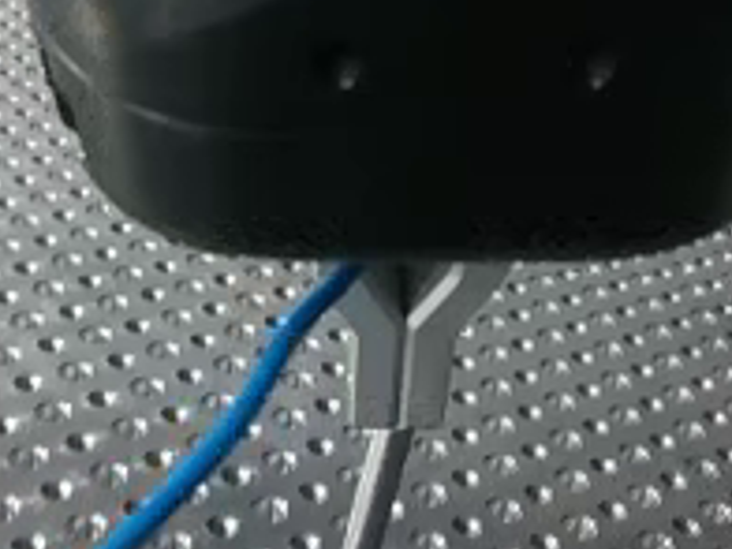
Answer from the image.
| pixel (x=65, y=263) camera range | 361 mm |
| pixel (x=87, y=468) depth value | 272 mm |
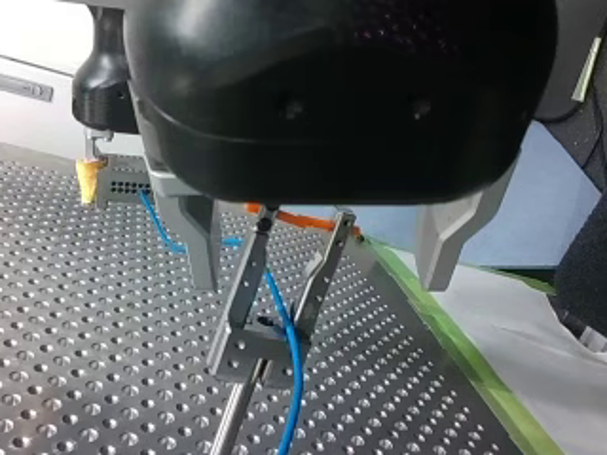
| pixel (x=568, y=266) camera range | 870 mm |
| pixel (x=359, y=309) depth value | 553 mm |
